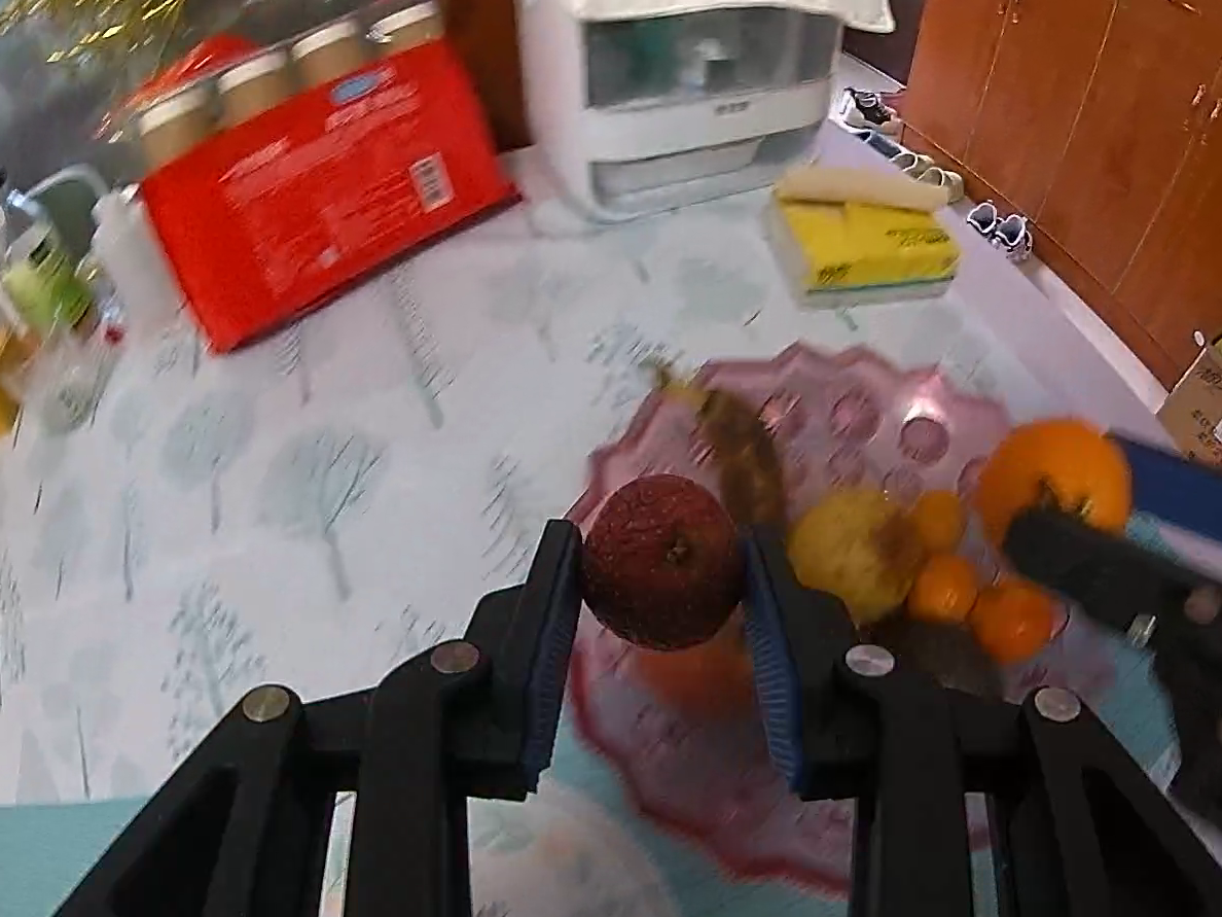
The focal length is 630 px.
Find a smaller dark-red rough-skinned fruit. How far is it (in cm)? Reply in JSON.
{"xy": [662, 576], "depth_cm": 10.3}
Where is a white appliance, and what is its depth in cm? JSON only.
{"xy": [680, 51], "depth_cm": 43.5}
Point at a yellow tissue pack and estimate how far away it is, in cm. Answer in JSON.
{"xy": [851, 251], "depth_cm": 43.3}
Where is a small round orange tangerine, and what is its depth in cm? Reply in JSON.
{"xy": [937, 512], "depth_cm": 30.1}
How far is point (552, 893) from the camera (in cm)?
21.6
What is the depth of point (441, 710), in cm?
6.9
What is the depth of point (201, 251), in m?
0.364
